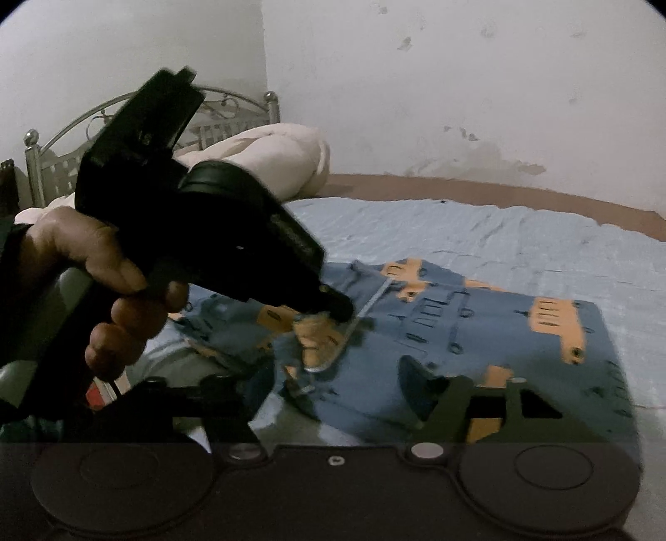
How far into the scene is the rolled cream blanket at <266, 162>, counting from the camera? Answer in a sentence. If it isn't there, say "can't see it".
It's 73.7 cm away.
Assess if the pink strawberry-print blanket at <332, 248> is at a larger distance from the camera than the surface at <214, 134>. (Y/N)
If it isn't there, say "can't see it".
can't see it
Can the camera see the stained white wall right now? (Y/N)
Y.
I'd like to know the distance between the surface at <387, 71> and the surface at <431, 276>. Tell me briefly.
Best guess: 146.1 cm.
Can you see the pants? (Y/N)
Y.
